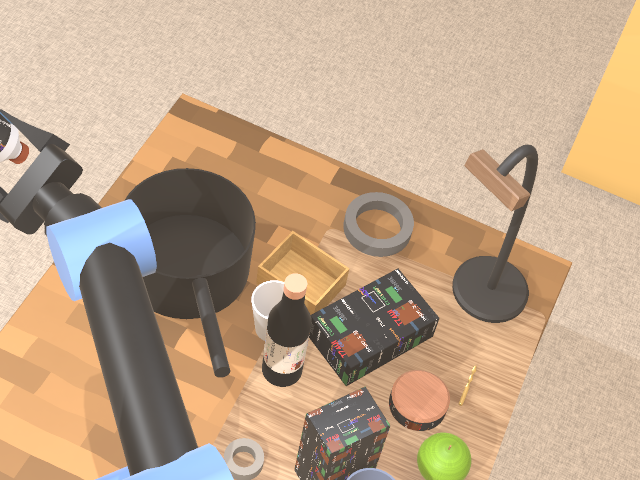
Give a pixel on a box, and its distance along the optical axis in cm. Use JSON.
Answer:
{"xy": [341, 438], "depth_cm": 146.4}

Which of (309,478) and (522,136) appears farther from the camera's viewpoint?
(522,136)

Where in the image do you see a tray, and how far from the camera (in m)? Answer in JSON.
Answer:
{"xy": [308, 264], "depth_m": 1.819}

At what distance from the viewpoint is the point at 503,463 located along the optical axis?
250.3cm

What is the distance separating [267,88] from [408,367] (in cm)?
147.2

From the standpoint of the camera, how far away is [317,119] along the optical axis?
118.61 inches

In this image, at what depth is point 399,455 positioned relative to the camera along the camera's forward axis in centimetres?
165.0

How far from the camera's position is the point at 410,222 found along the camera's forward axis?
6.104ft

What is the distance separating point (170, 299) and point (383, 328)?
0.314 meters

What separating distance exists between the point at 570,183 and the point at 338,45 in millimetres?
732

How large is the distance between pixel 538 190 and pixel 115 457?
1.642m

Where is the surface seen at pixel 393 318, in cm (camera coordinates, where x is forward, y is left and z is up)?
(171.5, -10.8, -11.6)

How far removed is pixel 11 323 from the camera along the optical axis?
170.9 cm

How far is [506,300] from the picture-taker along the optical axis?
180.0 centimetres

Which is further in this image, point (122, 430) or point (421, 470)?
point (421, 470)

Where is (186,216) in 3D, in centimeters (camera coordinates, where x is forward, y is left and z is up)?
(184.8, 21.2, 3.7)

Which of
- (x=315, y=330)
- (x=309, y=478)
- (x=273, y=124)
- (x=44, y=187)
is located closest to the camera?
(x=44, y=187)

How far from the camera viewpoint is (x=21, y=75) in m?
2.993

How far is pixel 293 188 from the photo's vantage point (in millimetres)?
1908
